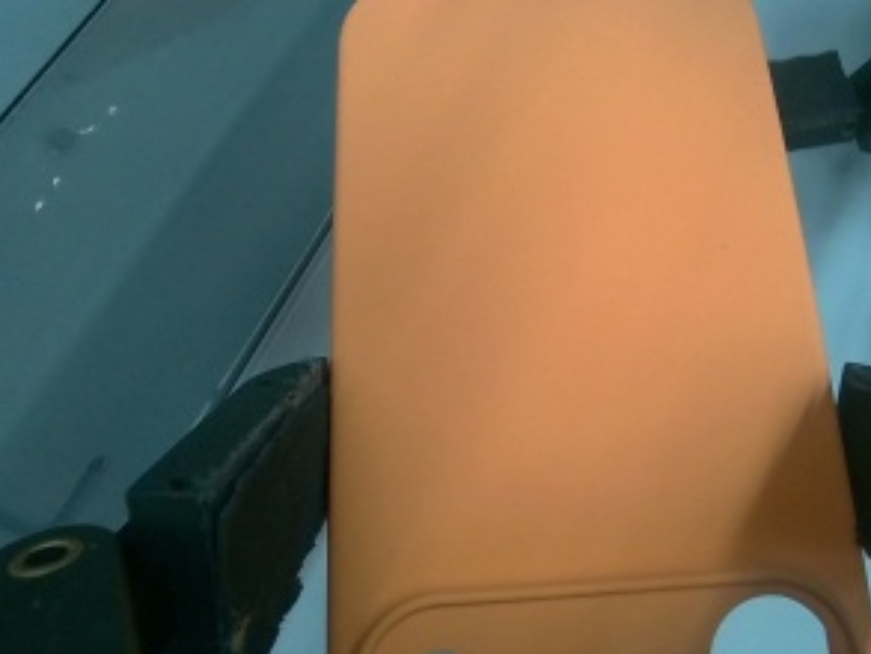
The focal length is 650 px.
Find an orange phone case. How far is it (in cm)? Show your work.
Location: (590, 489)
Endpoints: (334, 356), (824, 356)
Size in pixels = 824 - 334 = 490 px
Actual size ~ 6.5 cm
Distance from the camera = focal length * actual size / size in pixels = 650 * 6.5 / 490 = 8.6 cm
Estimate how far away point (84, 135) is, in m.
0.186
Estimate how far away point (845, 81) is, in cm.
15.5
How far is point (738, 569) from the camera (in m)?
0.078
